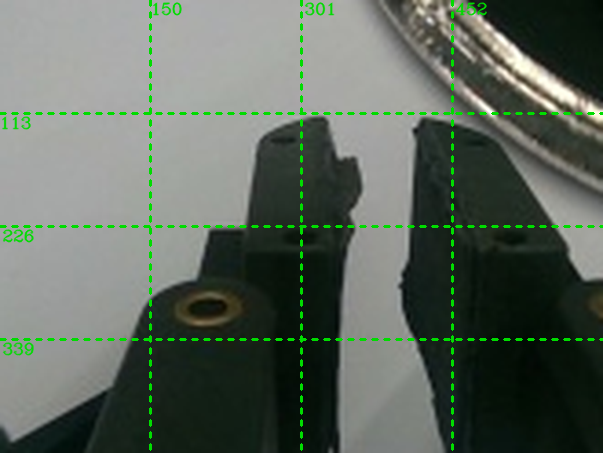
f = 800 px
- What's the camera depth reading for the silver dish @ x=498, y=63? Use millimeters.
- 166 millimetres
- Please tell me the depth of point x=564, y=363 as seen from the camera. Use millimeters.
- 69 millimetres
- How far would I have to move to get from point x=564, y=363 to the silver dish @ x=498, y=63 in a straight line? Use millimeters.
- 109 millimetres
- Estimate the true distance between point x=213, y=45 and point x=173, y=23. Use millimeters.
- 12 millimetres
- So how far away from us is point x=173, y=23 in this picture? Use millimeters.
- 185 millimetres
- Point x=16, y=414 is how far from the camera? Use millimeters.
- 136 millimetres
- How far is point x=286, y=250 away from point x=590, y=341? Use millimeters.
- 30 millimetres
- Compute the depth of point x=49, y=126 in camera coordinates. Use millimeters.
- 170 millimetres
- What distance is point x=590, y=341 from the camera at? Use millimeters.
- 67 millimetres
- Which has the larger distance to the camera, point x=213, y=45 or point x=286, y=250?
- Point x=213, y=45
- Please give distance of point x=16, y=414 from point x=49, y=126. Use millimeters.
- 64 millimetres
